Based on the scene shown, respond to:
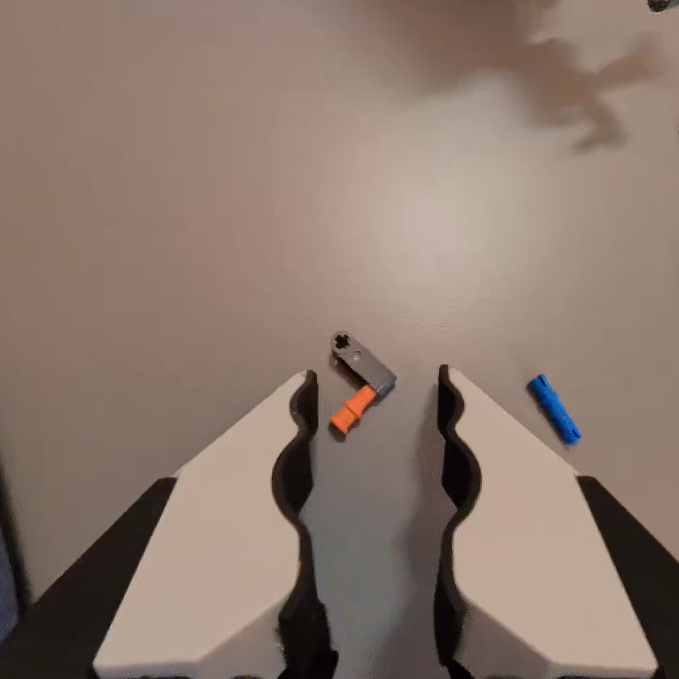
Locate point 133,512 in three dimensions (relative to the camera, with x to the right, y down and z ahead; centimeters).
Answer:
(-3.4, 3.0, 8.4)

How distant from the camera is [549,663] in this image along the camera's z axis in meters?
0.06

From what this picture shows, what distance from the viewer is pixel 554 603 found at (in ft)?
0.20

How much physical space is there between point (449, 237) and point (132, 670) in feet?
0.49

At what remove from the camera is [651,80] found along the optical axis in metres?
0.18

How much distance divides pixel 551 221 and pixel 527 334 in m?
0.04

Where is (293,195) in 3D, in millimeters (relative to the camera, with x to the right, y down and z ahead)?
(-14, -45, 178)

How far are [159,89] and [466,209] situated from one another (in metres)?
0.11

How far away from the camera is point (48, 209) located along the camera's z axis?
0.18m

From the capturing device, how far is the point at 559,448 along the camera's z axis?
15.1cm

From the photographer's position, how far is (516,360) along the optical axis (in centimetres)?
15.9

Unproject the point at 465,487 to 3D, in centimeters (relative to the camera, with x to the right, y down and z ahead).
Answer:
(2.6, 3.1, 9.7)

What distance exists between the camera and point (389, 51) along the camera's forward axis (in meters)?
0.19

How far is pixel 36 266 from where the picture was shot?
17.7 centimetres

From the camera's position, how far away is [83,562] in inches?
2.91

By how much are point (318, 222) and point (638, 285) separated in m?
0.11
